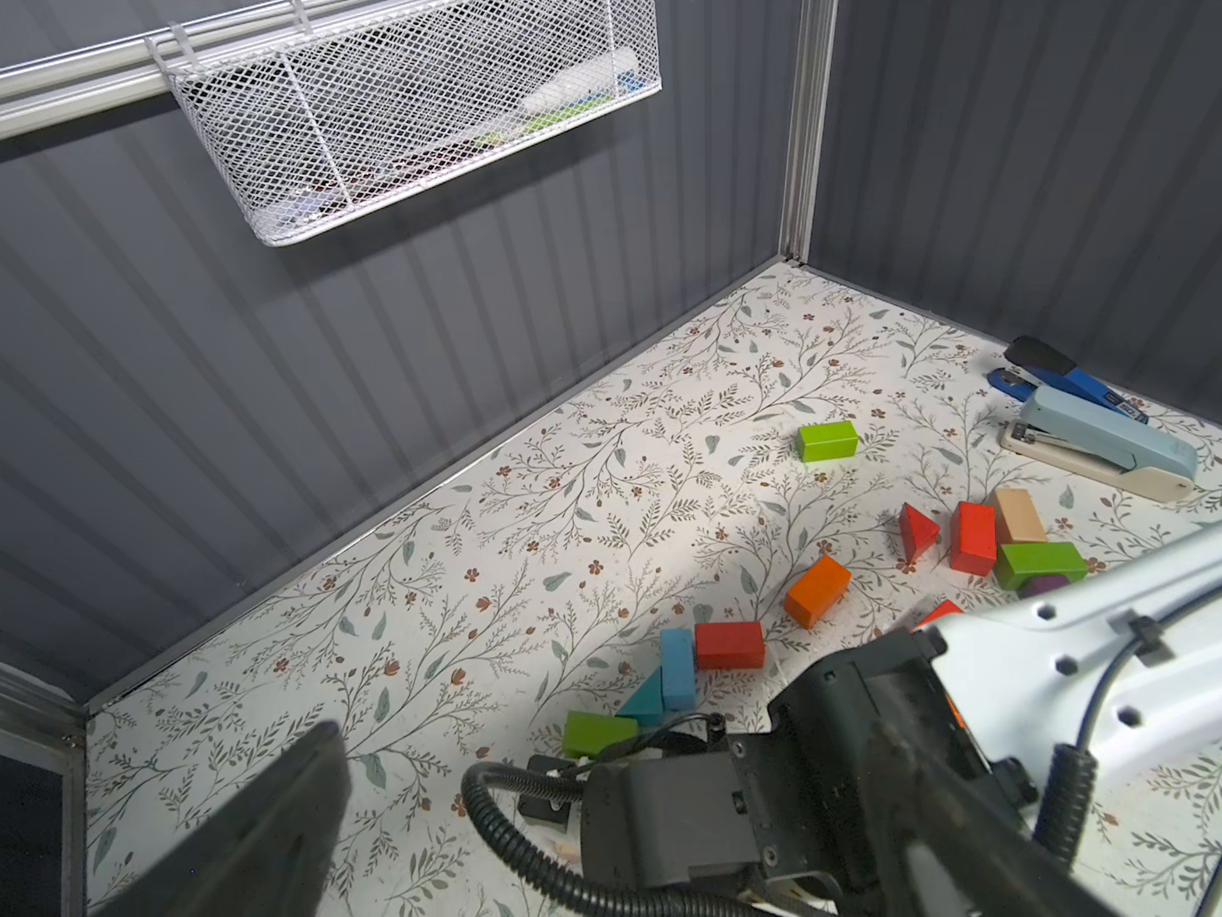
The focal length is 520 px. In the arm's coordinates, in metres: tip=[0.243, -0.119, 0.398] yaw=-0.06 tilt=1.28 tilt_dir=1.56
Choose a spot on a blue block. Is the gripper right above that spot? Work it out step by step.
Blue block: at (675, 642)
Spot straight below the gripper: (655, 869)
Offset right in the picture ≈ 0.010 m
Offset up in the picture ≈ 0.193 m
Picture right, in the arm's axes = (cos(yaw), sin(yaw)) = (cos(-0.06), sin(-0.06)) = (0.998, -0.060)
Picture up, in the arm's axes = (-sin(yaw), cos(yaw)) = (0.060, 0.998)
Move = offset right × picture right + offset up × picture up = 0.010 × (0.998, -0.060) + 0.193 × (0.060, 0.998) = (0.022, 0.192) m
Goal = tip + move = (0.243, -0.119) + (0.022, 0.192) = (0.265, 0.073) m
Distance to move = √(0.022² + 0.192²) = 0.193 m
Lined up (within 0.02 m)? 0.193 ≥ 0.02, so no
